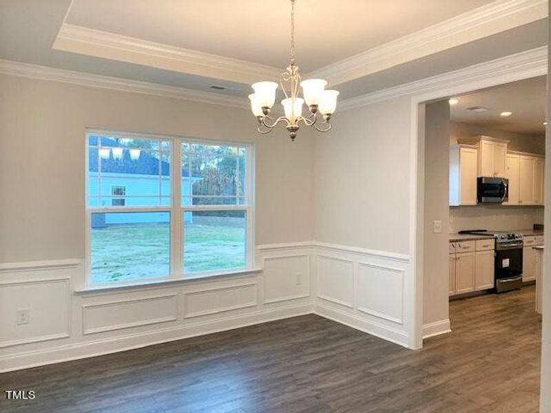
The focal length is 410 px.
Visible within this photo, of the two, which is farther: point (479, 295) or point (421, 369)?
point (479, 295)

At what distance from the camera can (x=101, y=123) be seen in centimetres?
384

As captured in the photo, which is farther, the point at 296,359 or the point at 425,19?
the point at 296,359

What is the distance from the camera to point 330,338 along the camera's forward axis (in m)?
4.33

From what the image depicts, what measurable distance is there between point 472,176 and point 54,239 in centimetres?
595

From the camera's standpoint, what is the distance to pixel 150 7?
111 inches

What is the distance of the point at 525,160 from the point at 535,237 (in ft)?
4.70

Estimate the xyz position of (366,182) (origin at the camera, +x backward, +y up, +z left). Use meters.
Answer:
(-4.54, 0.26, -1.00)

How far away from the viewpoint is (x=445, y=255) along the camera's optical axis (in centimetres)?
451

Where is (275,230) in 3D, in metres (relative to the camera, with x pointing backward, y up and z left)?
(-4.96, -0.29, 0.00)

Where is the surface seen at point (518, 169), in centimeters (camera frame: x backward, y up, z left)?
(-736, 66, -434)

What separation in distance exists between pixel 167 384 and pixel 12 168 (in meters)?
2.20

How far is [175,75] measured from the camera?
3.73 m

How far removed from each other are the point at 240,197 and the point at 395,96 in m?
2.01

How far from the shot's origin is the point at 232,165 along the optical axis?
15.5ft

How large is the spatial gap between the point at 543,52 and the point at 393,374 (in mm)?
2730

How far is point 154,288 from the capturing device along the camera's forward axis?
4145mm

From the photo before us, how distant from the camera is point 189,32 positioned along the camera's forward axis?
10.6 ft

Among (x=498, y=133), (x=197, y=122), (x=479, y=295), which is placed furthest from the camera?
(x=498, y=133)

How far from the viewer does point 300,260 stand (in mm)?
5168

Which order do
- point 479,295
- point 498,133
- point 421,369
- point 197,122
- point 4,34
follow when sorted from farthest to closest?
point 498,133 → point 479,295 → point 197,122 → point 421,369 → point 4,34

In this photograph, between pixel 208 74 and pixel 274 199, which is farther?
pixel 274 199

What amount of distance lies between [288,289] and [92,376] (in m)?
2.41
